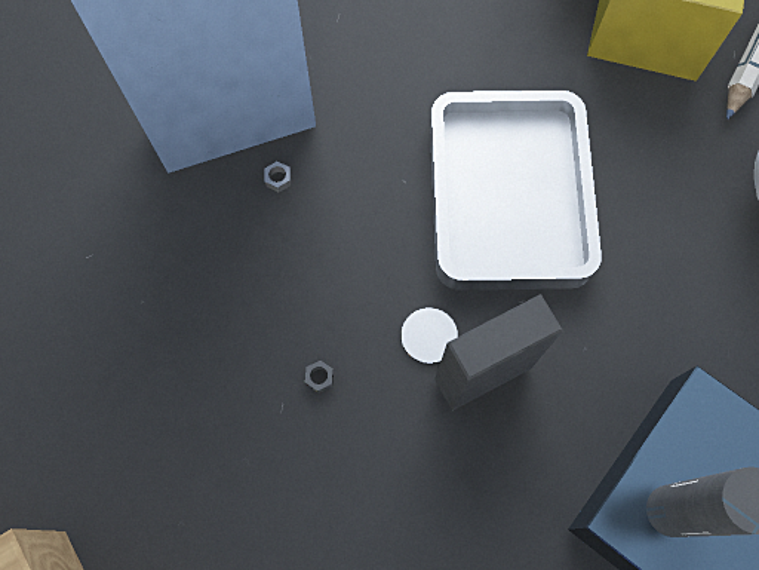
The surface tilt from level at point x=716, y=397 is 0°.
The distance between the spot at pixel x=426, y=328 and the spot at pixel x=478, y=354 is 6.1cm.
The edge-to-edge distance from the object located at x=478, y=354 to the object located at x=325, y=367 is 3.7cm.
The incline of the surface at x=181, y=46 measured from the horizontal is 90°.
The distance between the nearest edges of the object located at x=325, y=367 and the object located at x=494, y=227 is 5.3cm.
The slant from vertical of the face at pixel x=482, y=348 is 90°.
